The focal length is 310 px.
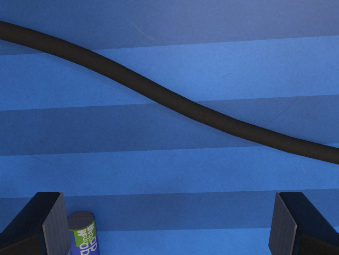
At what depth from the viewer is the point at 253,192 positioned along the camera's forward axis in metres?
0.146

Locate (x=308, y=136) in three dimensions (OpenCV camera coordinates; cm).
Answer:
(6.0, 0.4, 13.3)

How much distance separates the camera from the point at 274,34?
0.118 m

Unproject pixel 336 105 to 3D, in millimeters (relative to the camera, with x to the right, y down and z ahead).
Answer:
(69, -9, 128)

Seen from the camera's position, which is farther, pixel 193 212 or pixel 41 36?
pixel 193 212

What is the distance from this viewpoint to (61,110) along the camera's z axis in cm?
13.4

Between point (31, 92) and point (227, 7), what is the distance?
87mm

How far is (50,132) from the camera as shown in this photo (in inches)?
5.44

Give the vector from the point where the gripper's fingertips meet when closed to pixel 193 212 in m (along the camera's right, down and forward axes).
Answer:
(0.012, 0.012, 0.051)

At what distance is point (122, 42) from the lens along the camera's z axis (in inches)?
4.77

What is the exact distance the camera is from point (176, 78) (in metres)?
0.126

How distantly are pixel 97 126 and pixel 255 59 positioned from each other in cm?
7.2

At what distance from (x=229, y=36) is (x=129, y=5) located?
39 mm

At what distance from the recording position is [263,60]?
0.122m

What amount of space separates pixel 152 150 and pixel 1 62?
7.2 cm

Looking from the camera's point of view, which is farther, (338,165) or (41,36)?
(338,165)

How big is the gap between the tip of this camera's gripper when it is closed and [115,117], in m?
0.053

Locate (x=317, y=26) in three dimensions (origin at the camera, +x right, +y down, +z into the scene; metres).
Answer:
(0.055, -0.038, 0.116)

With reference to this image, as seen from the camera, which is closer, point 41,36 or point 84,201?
point 41,36

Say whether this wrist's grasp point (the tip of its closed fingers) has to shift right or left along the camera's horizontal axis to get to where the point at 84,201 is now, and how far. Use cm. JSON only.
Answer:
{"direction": "left", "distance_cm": 4.2}

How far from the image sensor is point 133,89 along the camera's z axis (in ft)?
0.403

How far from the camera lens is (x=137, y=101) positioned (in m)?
0.131

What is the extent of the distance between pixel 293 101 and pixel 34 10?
108 millimetres

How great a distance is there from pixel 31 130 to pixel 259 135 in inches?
3.91
